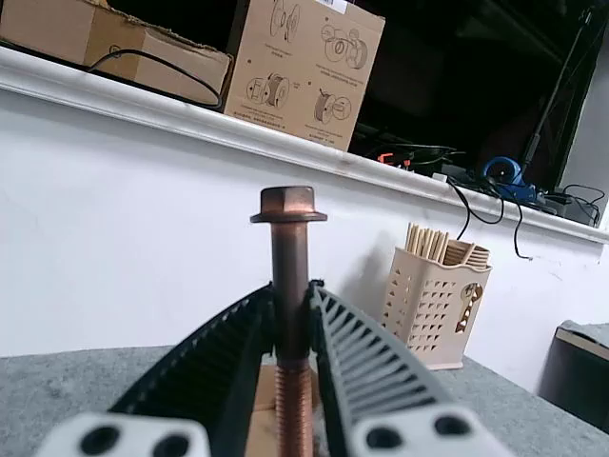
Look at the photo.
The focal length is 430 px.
Please determine how far apart the copper bolt at pixel (287, 229) and point (312, 168) are.
483 millimeters.
Estimate the real-world distance between point (434, 160) and point (155, 94).
462 millimeters.
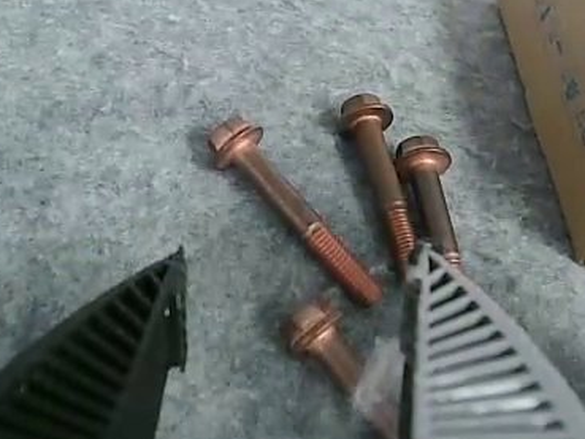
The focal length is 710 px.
Please determine how far apart point (563, 363) and point (454, 401) are.
159 millimeters.
Estimate the real-world distance between point (202, 75) and point (568, 97).
143 millimeters.
